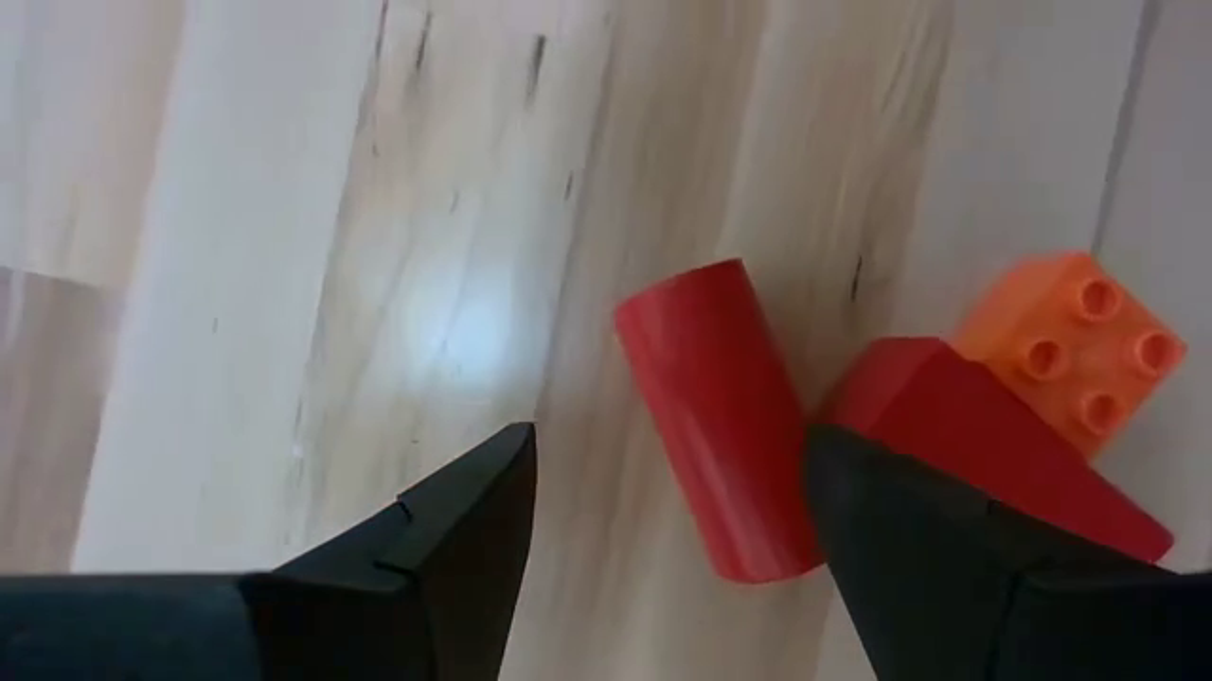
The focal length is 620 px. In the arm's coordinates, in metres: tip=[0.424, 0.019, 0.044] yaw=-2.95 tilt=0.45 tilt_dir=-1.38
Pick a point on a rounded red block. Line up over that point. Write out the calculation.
Rounded red block: at (720, 445)
Where the gripper would land: (661, 448)
Error right in the picture ≈ 0.010 m
Error up in the picture ≈ 0.001 m
Picture right, in the arm's axes = (cos(yaw), sin(yaw)) = (cos(-2.95), sin(-2.95)) = (-0.982, -0.190)
Picture up, in the arm's axes = (-sin(yaw), cos(yaw)) = (0.190, -0.982)
Move = error right × picture right + error up × picture up = 0.010 × (-0.982, -0.190) + 0.001 × (0.190, -0.982) = (-0.010, -0.003) m
Goal = tip + move = (0.424, 0.019) + (-0.010, -0.003) = (0.414, 0.016) m
Distance to move = √((-0.010)² + (-0.003)²) = 0.010 m
Already lined up (within 0.02 m)? 0.010 < 0.02, so yes
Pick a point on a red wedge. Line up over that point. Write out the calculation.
Red wedge: at (985, 464)
Where the gripper would land: (661, 448)
Error right in the picture ≈ 0.061 m
Error up in the picture ≈ -0.003 m
Picture right, in the arm's axes = (cos(yaw), sin(yaw)) = (cos(-2.95), sin(-2.95)) = (-0.982, -0.190)
Picture up, in the arm's axes = (-sin(yaw), cos(yaw)) = (0.190, -0.982)
Move = error right × picture right + error up × picture up = 0.061 × (-0.982, -0.190) + (-0.003) × (0.190, -0.982) = (-0.060, -0.009) m
Goal = tip + move = (0.424, 0.019) + (-0.060, -0.009) = (0.364, 0.010) m
Distance to move = √((-0.060)² + (-0.009)²) = 0.061 m
Already lined up (within 0.02 m)? 0.061 ≥ 0.02, so no
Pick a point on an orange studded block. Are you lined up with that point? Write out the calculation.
Orange studded block: at (1070, 350)
Where the gripper would land: (661, 448)
Error right in the picture ≈ 0.084 m
Error up in the picture ≈ 0.020 m
Picture right, in the arm's axes = (cos(yaw), sin(yaw)) = (cos(-2.95), sin(-2.95)) = (-0.982, -0.190)
Picture up, in the arm's axes = (-sin(yaw), cos(yaw)) = (0.190, -0.982)
Move = error right × picture right + error up × picture up = 0.084 × (-0.982, -0.190) + 0.020 × (0.190, -0.982) = (-0.079, -0.036) m
Goal = tip + move = (0.424, 0.019) + (-0.079, -0.036) = (0.345, -0.017) m
Distance to move = √((-0.079)² + (-0.036)²) = 0.087 m
Lined up (within 0.02 m)? 0.087 ≥ 0.02, so no
